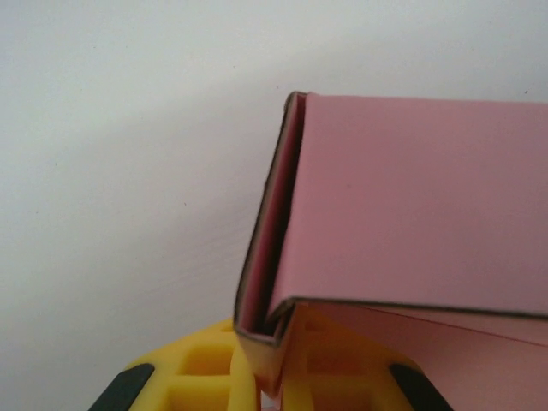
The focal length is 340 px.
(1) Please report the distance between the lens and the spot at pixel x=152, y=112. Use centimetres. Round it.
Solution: 18 cm
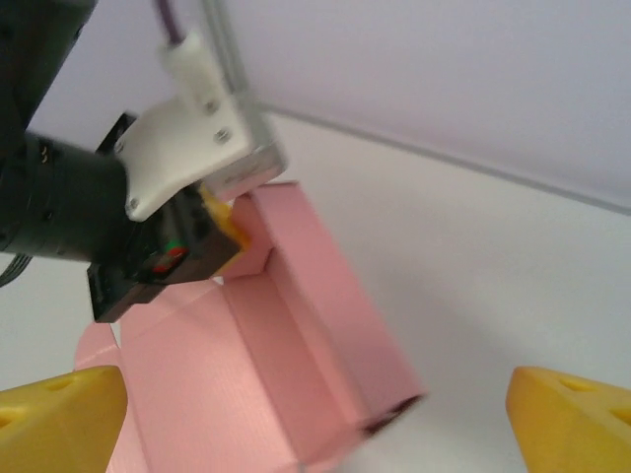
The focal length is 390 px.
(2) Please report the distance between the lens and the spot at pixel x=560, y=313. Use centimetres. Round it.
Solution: 38 cm
